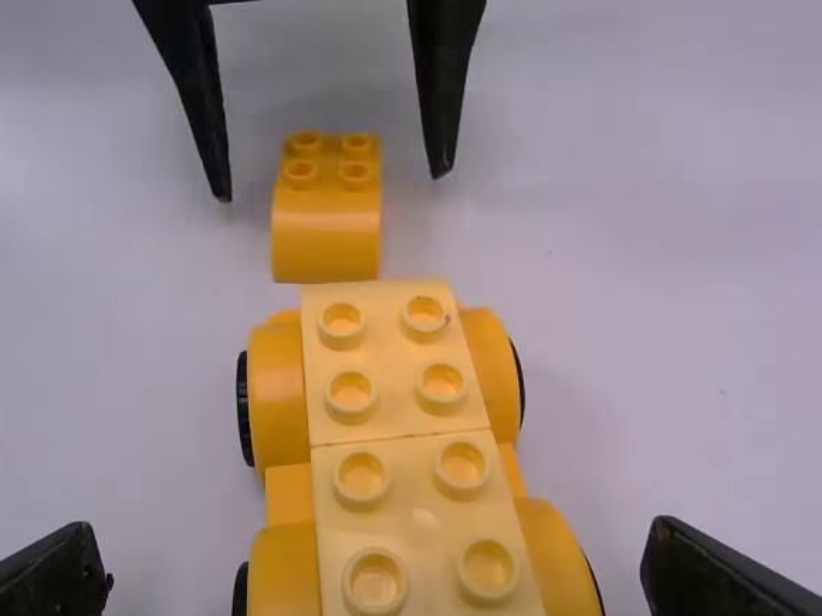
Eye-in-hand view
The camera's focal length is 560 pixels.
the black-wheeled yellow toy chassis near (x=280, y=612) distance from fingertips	0.7 inches
